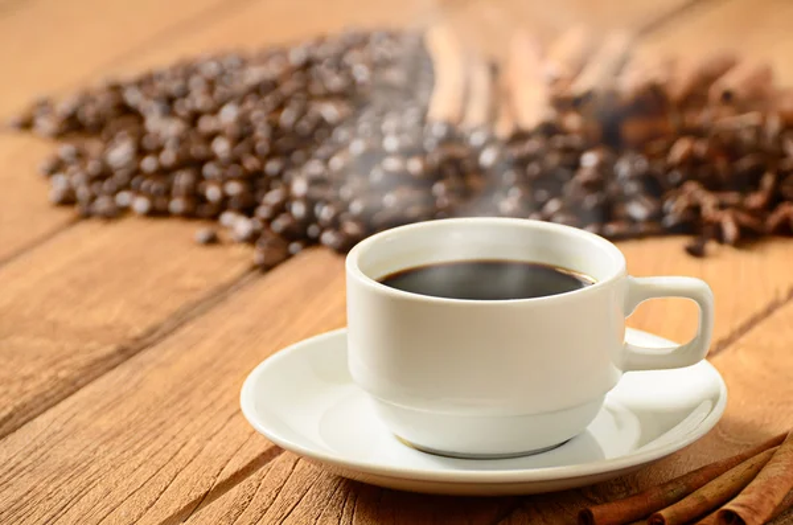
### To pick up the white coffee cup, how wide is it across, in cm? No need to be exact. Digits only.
7

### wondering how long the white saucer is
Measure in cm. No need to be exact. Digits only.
14

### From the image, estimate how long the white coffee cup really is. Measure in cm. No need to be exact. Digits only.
10

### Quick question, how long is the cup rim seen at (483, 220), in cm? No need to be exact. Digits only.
8

